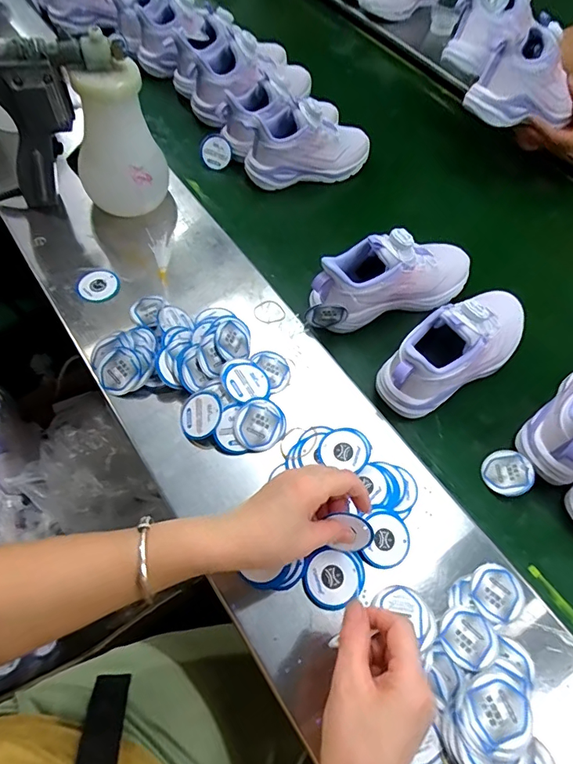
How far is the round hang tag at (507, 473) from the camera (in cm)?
49.4
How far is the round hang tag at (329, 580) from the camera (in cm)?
40.9
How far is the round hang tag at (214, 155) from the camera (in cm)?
70.4
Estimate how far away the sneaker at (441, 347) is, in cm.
52.0
